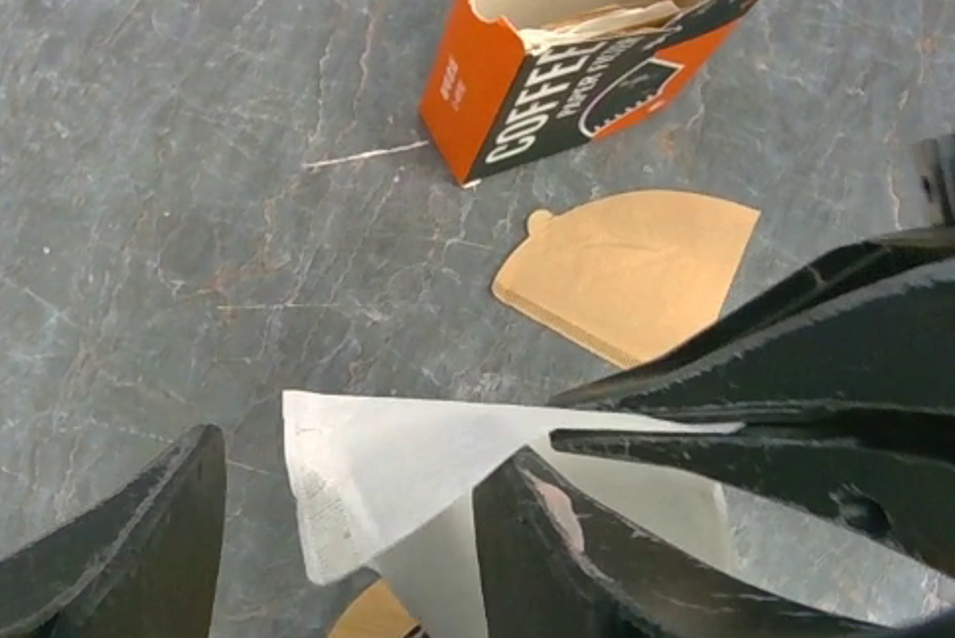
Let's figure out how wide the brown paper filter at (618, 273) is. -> 0.111 m
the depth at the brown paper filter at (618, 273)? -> 0.451 m
